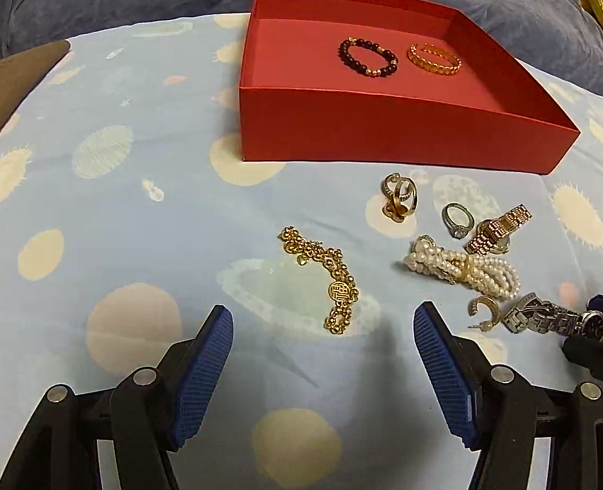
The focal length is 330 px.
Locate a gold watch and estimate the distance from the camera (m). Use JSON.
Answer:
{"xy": [500, 229], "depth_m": 0.162}

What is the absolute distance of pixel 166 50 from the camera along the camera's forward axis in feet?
0.836

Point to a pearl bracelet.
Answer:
[466, 270]

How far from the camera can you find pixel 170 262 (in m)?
0.147

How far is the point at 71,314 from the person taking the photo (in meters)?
0.127

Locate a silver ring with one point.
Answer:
(457, 219)

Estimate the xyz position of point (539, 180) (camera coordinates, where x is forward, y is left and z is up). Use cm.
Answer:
(20.6, -18.7, 4.9)

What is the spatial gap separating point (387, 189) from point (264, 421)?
0.441 ft

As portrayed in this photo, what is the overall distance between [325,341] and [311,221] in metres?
0.062

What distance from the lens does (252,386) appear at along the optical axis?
0.122 m

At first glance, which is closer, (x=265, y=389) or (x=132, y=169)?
(x=265, y=389)

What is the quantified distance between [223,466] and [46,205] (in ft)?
0.572

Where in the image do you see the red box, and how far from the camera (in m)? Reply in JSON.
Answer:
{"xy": [397, 132], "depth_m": 0.171}

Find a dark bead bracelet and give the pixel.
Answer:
(368, 56)

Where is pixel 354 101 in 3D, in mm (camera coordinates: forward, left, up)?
(151, -26, 72)

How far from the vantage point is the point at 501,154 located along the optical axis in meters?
0.189

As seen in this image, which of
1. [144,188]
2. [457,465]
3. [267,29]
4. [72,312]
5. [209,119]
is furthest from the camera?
[267,29]

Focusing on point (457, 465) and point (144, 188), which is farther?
point (144, 188)

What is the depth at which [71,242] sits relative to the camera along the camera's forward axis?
146 mm

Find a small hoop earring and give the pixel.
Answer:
(482, 308)

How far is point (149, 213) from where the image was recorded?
0.160m

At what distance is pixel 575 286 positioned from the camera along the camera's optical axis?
0.156m
